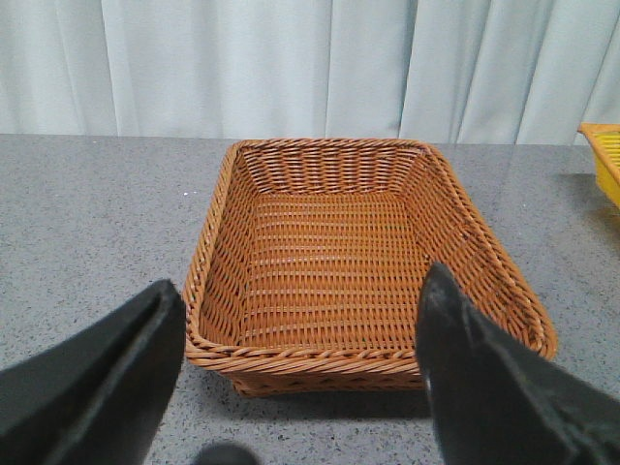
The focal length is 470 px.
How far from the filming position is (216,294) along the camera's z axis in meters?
0.350

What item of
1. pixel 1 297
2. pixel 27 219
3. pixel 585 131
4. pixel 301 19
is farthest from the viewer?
pixel 301 19

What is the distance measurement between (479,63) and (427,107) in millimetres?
91

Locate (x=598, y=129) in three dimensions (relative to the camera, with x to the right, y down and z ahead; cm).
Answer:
(35.4, -10.1, 59.0)

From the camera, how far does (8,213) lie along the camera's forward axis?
1.726ft

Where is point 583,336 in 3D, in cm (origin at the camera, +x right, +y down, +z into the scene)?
(22.5, 10.4, 39.5)

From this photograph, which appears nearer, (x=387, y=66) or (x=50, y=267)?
(x=50, y=267)

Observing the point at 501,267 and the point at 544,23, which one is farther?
the point at 544,23

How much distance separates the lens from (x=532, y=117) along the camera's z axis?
2.421 ft

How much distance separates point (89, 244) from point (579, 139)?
0.721 meters

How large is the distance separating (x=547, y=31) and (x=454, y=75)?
13.9cm

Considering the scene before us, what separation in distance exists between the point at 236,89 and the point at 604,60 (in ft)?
1.752

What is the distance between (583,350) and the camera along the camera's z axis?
0.382 meters

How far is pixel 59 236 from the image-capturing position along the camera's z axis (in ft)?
1.610

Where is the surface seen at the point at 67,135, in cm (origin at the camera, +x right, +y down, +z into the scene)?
(-36.9, -11.5, 72.5)

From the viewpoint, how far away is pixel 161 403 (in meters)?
0.097

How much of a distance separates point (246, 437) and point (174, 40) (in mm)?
535

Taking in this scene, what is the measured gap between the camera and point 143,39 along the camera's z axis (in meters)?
0.650

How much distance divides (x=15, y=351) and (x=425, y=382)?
36.0 centimetres

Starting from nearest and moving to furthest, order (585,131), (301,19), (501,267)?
(501,267) → (585,131) → (301,19)

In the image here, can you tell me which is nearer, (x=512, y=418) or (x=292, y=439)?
(x=512, y=418)

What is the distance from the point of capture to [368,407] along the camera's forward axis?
32.7 cm

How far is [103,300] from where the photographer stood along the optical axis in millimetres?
410
